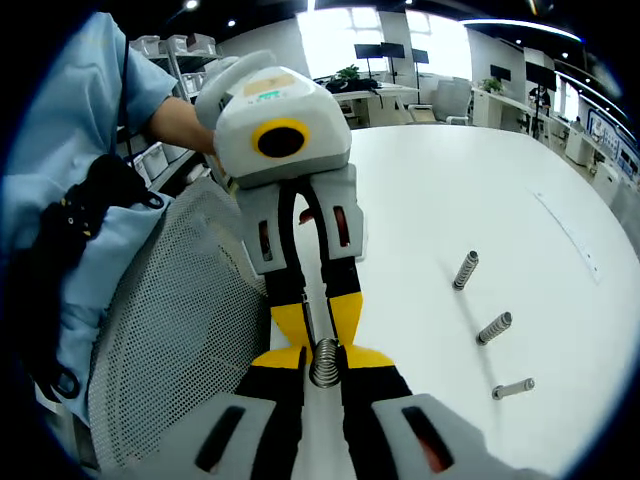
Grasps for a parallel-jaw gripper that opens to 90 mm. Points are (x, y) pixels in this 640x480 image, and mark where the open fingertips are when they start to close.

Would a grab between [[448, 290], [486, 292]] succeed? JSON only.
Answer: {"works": false, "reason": "misses"}

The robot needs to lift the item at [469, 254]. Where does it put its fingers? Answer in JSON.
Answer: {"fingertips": [[444, 265], [485, 278]]}

